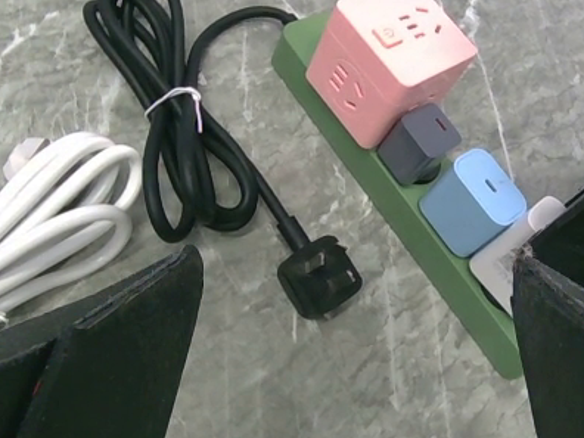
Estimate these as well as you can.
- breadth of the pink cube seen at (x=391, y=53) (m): 0.081
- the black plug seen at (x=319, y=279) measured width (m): 0.037
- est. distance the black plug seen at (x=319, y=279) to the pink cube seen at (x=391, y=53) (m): 0.118
